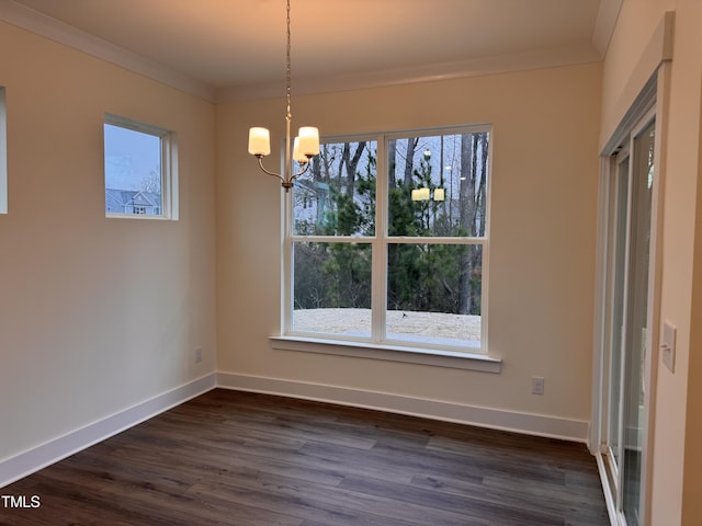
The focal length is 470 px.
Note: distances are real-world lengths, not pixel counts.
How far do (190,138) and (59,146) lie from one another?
1.17 m

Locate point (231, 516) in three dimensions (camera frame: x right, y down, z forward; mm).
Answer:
(-589, 1257, 2334)

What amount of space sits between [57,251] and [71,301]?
13.0 inches

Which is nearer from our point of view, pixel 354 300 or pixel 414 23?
pixel 414 23

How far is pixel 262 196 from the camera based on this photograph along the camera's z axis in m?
4.06

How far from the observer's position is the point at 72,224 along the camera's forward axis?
115 inches

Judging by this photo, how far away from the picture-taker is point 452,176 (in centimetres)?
358

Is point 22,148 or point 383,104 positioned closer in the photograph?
point 22,148

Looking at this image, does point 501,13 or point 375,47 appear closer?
point 501,13

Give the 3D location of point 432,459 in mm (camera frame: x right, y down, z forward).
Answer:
(511, 1232, 2949)

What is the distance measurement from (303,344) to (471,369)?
1.39 meters

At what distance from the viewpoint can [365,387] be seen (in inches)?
151

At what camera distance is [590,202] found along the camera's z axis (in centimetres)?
312

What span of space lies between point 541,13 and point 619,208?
1185 millimetres

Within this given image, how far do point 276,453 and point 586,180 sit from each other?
2699 mm

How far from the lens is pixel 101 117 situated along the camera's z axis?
312 cm

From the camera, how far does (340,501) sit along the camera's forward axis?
97.6 inches

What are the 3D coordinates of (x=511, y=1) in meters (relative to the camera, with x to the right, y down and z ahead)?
(0.86, -1.40, 2.53)

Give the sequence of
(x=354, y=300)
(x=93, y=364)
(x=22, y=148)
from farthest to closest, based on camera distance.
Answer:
(x=354, y=300)
(x=93, y=364)
(x=22, y=148)

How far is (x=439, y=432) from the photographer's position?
3361 millimetres

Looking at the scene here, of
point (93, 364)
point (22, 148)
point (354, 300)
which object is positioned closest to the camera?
point (22, 148)

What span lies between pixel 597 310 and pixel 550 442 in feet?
3.14

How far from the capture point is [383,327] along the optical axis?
3840 millimetres
